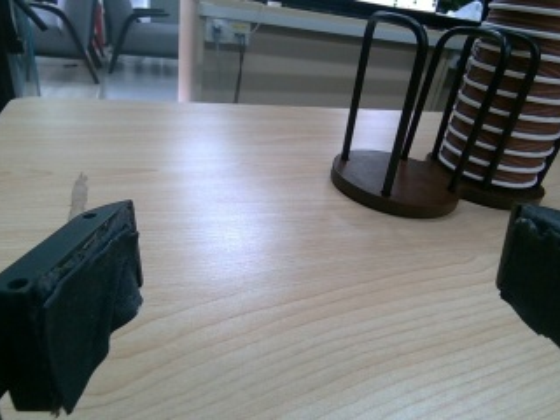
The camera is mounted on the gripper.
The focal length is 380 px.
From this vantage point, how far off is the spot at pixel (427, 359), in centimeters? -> 16.8 centimeters
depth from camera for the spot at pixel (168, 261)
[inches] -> 8.0 inches
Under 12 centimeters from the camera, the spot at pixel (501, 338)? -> nope
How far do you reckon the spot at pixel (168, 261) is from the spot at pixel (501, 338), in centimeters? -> 17.3 centimeters
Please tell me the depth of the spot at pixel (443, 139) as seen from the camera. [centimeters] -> 35.2 centimeters
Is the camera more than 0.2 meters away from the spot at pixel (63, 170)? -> yep
